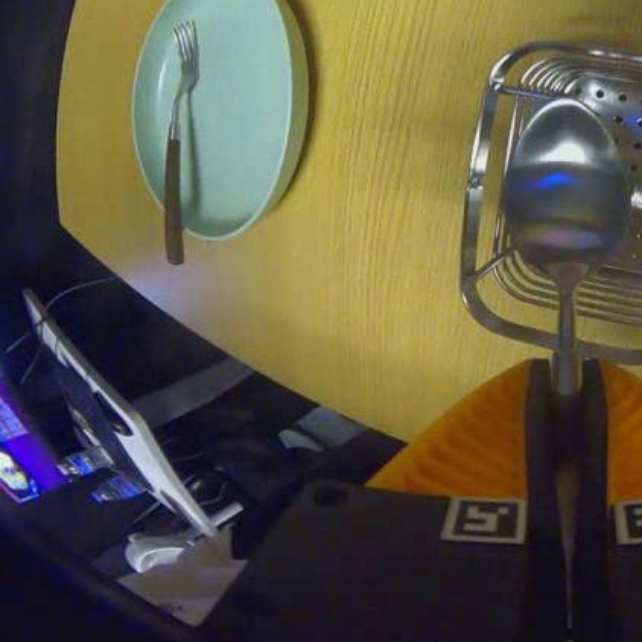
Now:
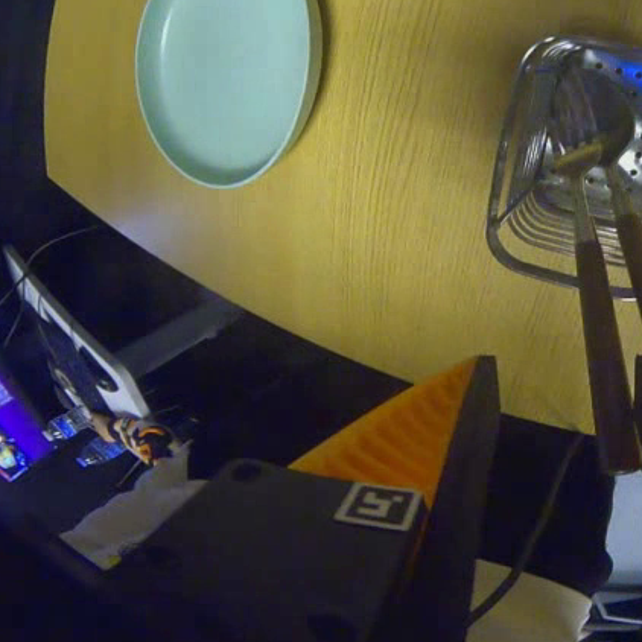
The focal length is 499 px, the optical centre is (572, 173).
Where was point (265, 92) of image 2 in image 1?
[255, 138]
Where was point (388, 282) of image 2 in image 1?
[388, 341]
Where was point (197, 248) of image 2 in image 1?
[198, 301]
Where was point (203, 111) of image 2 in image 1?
[197, 159]
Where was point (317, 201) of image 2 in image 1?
[311, 254]
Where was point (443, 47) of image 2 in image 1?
[433, 83]
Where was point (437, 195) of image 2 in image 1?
[434, 246]
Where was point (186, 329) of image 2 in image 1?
[211, 381]
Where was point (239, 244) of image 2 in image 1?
[238, 298]
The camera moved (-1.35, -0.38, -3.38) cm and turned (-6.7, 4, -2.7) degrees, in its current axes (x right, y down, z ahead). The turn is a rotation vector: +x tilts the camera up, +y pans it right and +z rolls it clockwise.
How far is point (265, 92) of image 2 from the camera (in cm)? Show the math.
Match in image 1: (255, 138)
Lens distortion: too large to triangulate
Depth ≈ 29.2 cm
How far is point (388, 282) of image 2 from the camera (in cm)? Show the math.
Match in image 1: (388, 341)
Lens distortion: too large to triangulate
Depth ≈ 31.4 cm
